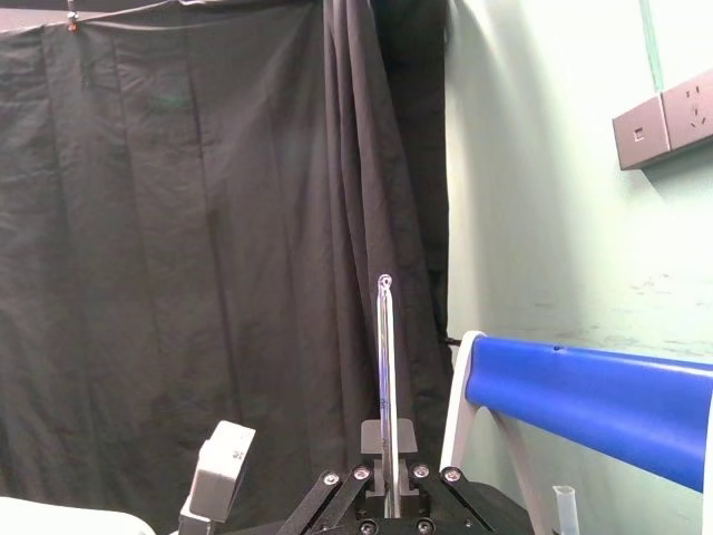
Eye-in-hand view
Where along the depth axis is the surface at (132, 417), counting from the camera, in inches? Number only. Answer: 43.8
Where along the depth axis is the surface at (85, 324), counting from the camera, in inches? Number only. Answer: 44.1
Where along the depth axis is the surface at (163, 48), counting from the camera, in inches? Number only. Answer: 45.8
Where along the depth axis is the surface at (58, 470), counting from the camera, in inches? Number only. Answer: 43.2
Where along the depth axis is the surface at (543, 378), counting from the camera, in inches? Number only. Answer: 14.7
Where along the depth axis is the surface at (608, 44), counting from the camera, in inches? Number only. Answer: 28.7
